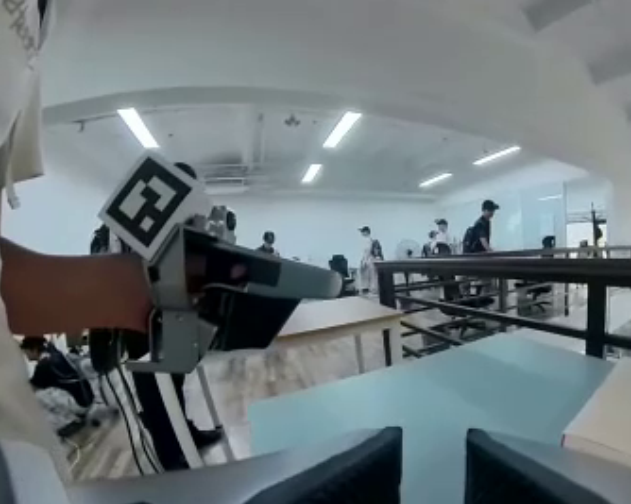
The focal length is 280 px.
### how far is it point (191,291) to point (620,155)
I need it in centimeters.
558.3

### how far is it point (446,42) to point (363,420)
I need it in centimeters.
290.5

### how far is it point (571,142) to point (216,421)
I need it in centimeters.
460.4

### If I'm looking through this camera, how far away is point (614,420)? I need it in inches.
7.3

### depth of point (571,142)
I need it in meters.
2.506

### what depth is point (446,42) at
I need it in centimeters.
211.4

